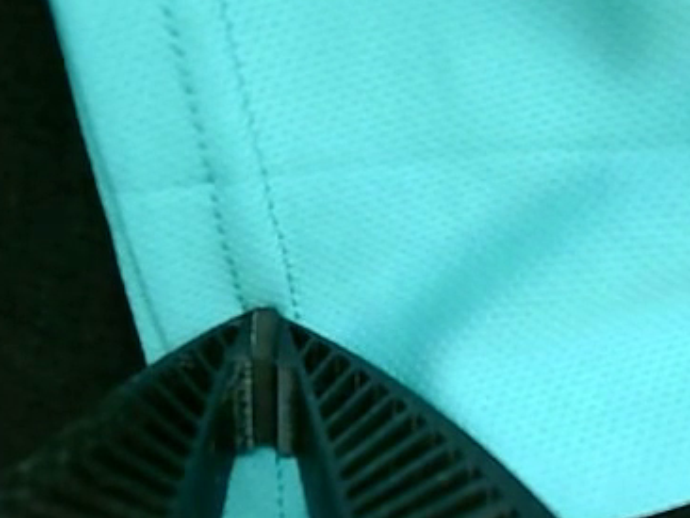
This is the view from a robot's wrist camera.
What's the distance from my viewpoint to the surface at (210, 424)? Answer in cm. approximately 10.6 centimetres
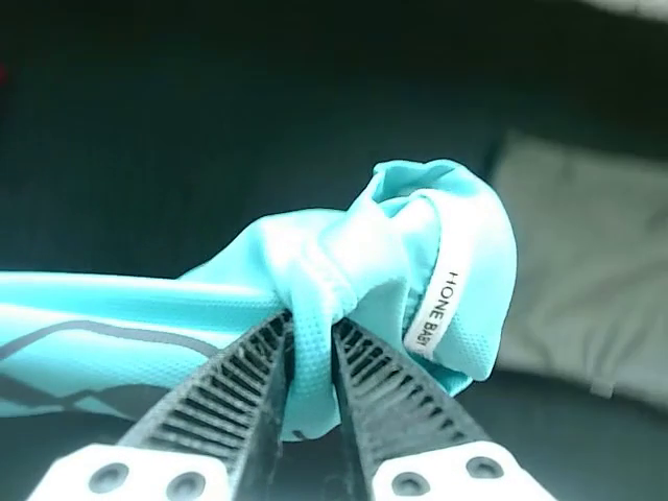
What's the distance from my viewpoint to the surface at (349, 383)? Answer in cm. approximately 10.1 centimetres
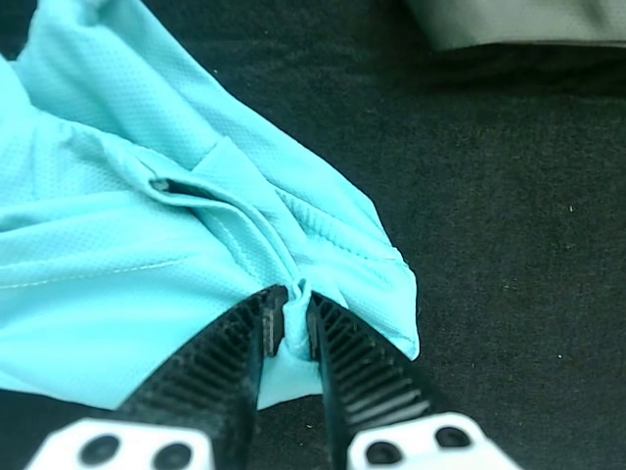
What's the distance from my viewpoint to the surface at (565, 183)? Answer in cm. approximately 16.6 centimetres
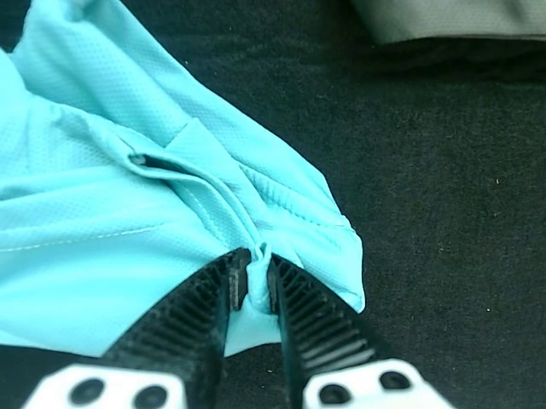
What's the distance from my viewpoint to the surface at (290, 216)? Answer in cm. approximately 14.6 centimetres
